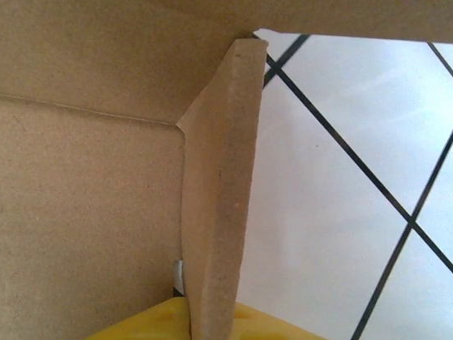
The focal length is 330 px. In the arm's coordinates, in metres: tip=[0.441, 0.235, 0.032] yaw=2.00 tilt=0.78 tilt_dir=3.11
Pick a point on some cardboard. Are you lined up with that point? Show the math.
Cardboard: pixel (61, 92)
Where the gripper would land if it went straight down: (181, 310)
Gap right in the picture ≈ -0.041 m
Gap up in the picture ≈ 0.063 m
Picture right, in the arm's axes = (cos(yaw), sin(yaw)) = (cos(2.00), sin(2.00)) = (-0.416, 0.909)
Picture up, in the arm's axes = (-sin(yaw), cos(yaw)) = (-0.909, -0.416)
Move = gap right * picture right + gap up * picture up = -0.041 * (-0.416, 0.909) + 0.063 * (-0.909, -0.416) = (-0.040, -0.063) m
Goal = tip + move = (0.441, 0.235) + (-0.040, -0.063) = (0.401, 0.172) m
Length of the move = sqrt((-0.040)^2 + (-0.063)^2) = 0.075 m
Lined up (within 0.02 m)? 0.075 >= 0.02, so no
